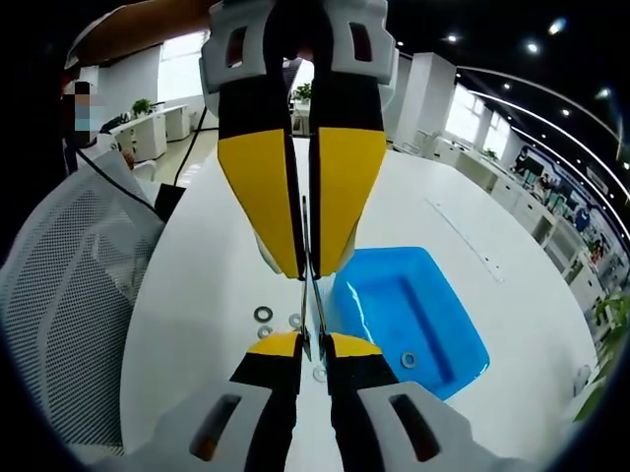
In this image, the depth of point [340, 235] is roughly 6 centimetres.
Seen from the camera, of point [140, 259] and point [494, 257] the further one is point [494, 257].
Point [145, 308] appears at a camera distance of 17 centimetres.
The picture puts point [191, 345] at a depth of 15 centimetres.
From the look of it, point [176, 211] is 30 centimetres from the camera.
